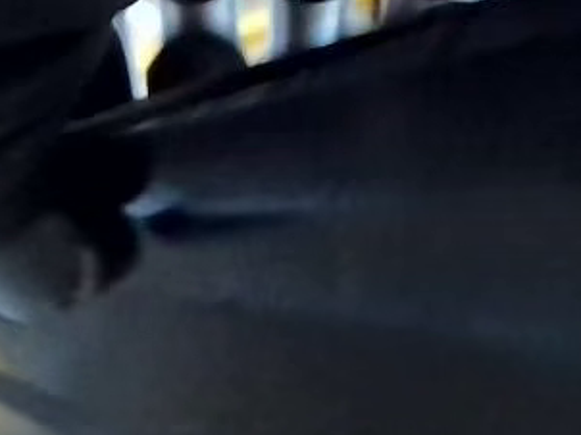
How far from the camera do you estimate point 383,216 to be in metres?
0.085

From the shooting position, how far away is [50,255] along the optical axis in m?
0.091

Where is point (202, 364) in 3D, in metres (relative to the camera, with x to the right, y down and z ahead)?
(-0.016, 0.027, 0.107)

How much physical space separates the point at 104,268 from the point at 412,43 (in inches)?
2.52

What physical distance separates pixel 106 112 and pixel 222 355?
0.154 feet

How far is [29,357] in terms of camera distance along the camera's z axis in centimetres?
13.6

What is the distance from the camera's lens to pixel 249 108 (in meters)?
0.086

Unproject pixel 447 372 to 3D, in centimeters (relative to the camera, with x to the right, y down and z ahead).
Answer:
(2.1, 2.1, 8.5)

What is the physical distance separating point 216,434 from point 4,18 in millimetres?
80

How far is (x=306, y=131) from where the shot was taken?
0.278ft

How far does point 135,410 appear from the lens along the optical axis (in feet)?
0.384

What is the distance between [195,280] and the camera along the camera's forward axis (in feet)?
0.348

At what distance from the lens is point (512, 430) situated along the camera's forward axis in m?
0.081

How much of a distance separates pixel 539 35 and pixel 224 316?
0.066 metres

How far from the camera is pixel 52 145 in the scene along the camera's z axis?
3.13 inches

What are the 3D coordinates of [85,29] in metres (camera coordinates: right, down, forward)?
(-0.022, -0.021, 0.061)

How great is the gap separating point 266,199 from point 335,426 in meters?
0.036

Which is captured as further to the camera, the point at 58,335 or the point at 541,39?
the point at 58,335

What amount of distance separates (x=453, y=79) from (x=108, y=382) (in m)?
0.091

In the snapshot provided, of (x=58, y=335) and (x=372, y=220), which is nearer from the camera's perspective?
(x=372, y=220)
